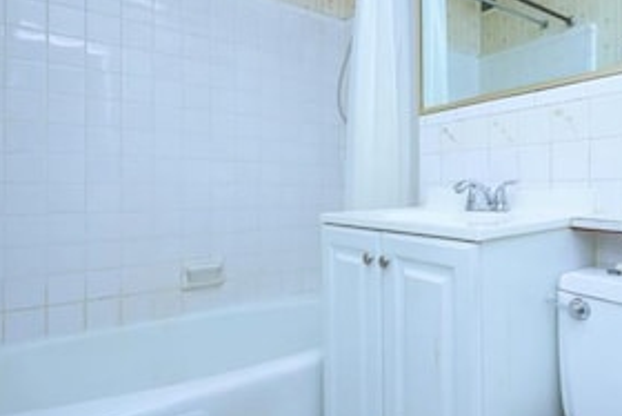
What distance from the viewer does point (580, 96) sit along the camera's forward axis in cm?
97

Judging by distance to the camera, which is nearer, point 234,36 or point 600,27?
point 600,27

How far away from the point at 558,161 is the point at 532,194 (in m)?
0.11

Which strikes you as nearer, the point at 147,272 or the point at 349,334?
the point at 349,334

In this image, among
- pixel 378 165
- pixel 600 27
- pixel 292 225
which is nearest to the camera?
pixel 600 27

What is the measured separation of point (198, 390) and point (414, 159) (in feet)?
3.28

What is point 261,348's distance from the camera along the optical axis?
2.06 meters

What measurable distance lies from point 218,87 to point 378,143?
2.69ft

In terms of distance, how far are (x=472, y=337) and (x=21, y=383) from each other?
152 cm

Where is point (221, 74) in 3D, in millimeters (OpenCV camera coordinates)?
(-328, -570, 2032)

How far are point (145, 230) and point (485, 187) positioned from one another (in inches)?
53.0

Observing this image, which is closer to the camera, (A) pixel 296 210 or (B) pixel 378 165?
(B) pixel 378 165

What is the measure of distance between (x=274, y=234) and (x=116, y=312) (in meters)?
0.68

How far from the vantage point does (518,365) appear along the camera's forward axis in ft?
2.66

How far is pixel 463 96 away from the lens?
139cm

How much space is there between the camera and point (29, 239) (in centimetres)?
176

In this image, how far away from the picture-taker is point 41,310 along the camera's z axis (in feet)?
5.82

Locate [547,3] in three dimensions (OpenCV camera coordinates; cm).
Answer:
(70, -59, 115)

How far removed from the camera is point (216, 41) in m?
2.01

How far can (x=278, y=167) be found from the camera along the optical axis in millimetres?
2176

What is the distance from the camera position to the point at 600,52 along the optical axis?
3.16 feet

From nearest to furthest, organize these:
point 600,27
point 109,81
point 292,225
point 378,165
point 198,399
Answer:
point 600,27
point 198,399
point 378,165
point 109,81
point 292,225

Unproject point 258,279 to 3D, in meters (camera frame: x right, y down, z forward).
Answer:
(-0.18, 0.33, 2.14)
